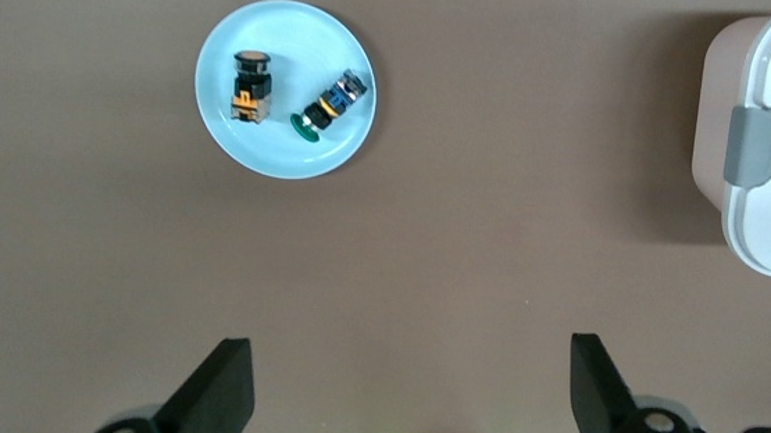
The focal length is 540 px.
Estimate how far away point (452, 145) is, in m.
0.585
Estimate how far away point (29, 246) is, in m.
0.616
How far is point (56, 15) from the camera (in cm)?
55.1
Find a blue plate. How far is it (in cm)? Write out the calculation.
Location: (310, 46)
Endpoints: (196, 89), (375, 89)
Apparent size = 375 - 196 = 179 px
True size ≈ 18.6 cm
Depth = focal length · true size / apparent size = 540 · 18.6 / 179 = 56.1 cm
